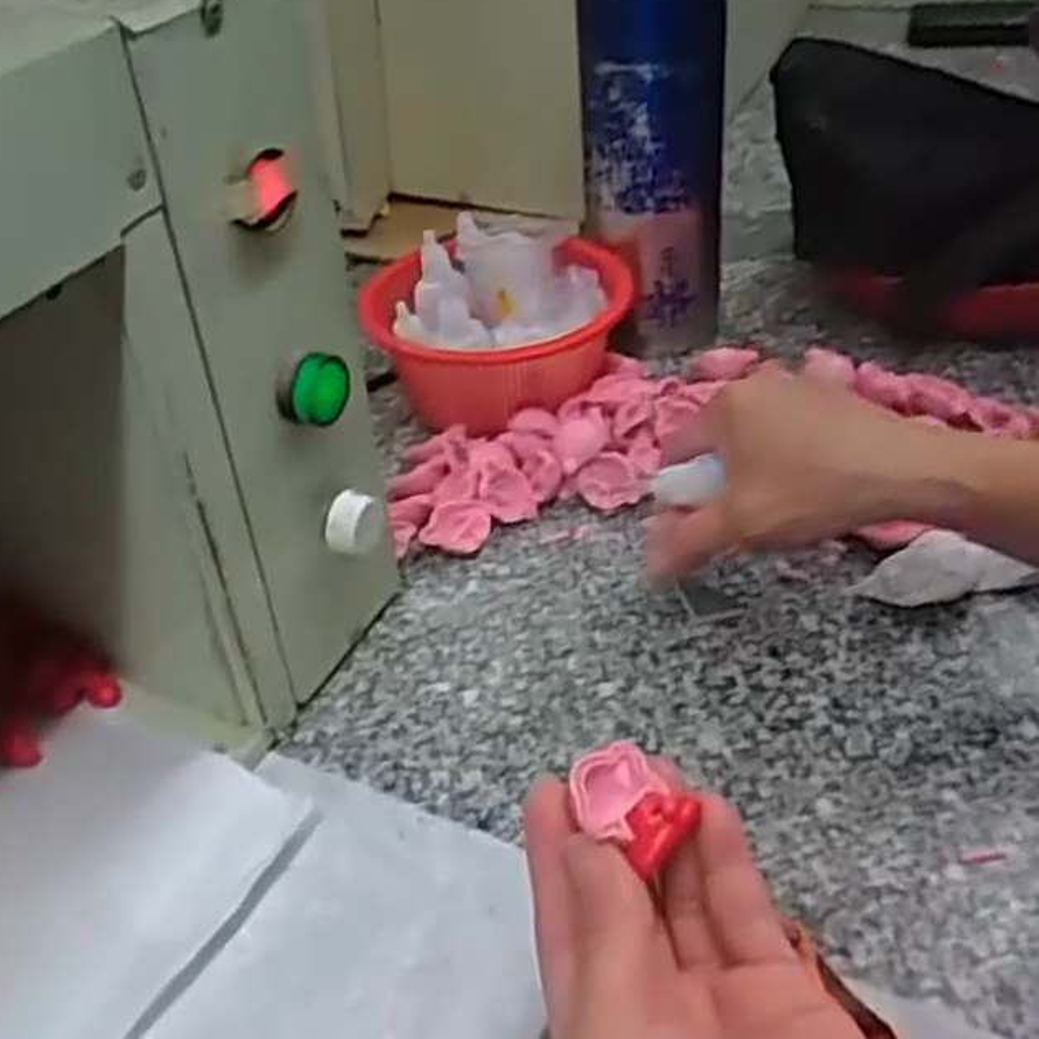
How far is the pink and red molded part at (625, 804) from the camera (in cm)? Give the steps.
Edge pixels: (575, 761), (679, 844)
Physical span ≈ 3.7 cm
Span in pixels = √((679 − 575)² + (844 − 761)²) = 133 px
Focal length ≈ 1170 px
Distance = focal length × physical span / span in pixels = 1170 × 3.7 / 133 = 32.5 cm
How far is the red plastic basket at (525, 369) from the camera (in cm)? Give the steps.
Edge pixels: (357, 301), (634, 301)
Physical span ≈ 15.6 cm
Span in pixels = 634 − 357 = 277 px
Distance = focal length × physical span / span in pixels = 1170 × 15.6 / 277 = 65.9 cm
